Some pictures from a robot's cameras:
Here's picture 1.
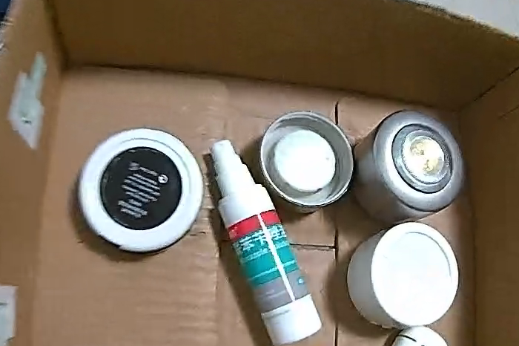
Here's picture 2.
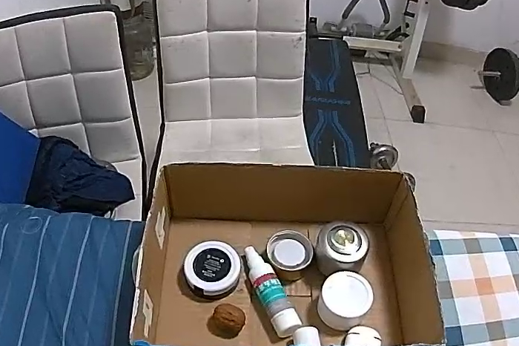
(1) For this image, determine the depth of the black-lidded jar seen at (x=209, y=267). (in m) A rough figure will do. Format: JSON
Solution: {"value_m": 0.57}
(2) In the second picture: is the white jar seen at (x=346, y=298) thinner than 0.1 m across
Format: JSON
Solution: {"value": true}
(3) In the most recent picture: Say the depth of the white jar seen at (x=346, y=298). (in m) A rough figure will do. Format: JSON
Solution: {"value_m": 0.53}
